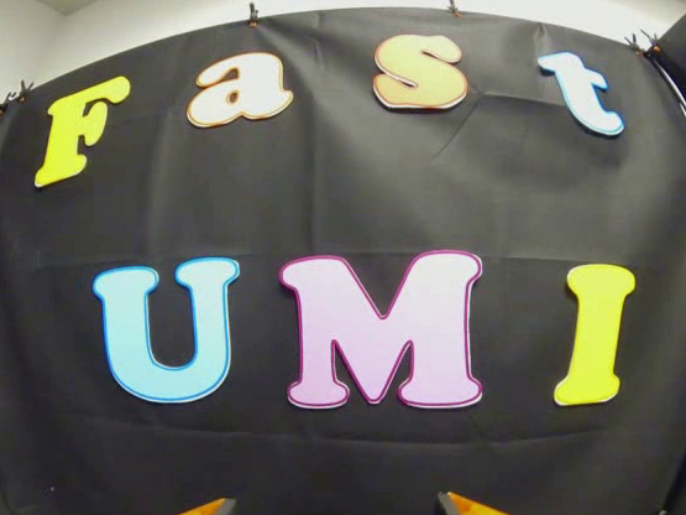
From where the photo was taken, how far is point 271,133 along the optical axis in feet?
2.641

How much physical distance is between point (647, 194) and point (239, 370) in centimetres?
98.8

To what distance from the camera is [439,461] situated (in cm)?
65.7

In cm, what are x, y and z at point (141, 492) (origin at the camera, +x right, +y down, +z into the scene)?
(-47.4, 58.7, 69.4)

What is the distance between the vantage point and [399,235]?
0.746m

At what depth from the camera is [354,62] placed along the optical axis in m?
0.822

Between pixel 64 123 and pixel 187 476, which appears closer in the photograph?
pixel 187 476

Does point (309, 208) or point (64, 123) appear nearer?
point (309, 208)

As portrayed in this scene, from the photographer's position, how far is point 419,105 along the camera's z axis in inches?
31.26

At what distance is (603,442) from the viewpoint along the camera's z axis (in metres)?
0.633

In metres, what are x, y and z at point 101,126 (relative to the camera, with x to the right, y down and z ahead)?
(-0.590, -0.414, 0.846)

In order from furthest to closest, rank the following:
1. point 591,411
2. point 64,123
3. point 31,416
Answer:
point 64,123
point 31,416
point 591,411

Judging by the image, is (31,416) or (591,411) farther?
(31,416)

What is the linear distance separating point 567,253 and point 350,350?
48.0 centimetres

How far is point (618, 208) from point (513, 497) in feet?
2.396

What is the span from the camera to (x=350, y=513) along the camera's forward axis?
2.132ft

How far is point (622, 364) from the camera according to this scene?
0.662 meters

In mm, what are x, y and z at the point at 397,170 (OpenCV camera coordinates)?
(104, -198, 770)

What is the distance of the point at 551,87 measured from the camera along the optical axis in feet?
2.576

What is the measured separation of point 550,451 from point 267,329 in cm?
63.0

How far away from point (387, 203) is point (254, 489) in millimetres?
704

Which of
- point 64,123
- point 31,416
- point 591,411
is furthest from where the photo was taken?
point 64,123

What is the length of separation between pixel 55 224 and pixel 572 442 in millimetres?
1299
